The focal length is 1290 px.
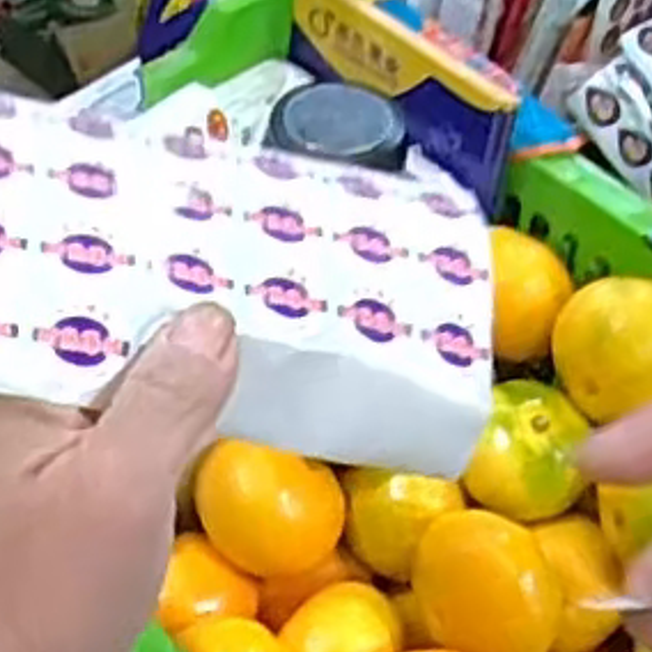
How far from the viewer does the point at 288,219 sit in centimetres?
33.6

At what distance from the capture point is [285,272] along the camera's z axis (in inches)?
12.82

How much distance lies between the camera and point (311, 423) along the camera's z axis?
0.320m

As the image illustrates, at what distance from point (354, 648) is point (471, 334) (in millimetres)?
249

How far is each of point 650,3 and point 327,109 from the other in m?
0.236

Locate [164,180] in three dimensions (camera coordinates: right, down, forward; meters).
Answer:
(-0.041, -0.037, 0.327)

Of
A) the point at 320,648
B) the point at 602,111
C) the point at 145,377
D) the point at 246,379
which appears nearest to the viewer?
the point at 145,377

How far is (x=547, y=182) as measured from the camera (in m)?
0.632

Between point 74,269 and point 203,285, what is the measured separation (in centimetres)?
3.0

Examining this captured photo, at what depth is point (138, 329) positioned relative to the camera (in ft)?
0.970

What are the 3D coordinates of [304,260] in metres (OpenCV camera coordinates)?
(-0.006, -0.017, 0.330)

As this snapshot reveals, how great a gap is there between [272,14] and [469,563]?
309 millimetres

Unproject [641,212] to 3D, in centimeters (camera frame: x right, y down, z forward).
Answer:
(15.0, -5.4, 61.2)

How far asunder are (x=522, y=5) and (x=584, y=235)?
0.201m

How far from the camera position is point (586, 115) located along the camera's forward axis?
0.700 meters

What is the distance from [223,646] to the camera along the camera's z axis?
52.3 centimetres

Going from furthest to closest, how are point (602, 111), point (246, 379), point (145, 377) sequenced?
1. point (602, 111)
2. point (246, 379)
3. point (145, 377)

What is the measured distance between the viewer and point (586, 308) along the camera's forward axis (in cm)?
58.0

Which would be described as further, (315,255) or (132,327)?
(315,255)

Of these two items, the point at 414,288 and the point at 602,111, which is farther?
the point at 602,111

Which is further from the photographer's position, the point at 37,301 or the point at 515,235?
the point at 515,235

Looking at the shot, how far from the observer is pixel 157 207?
321mm
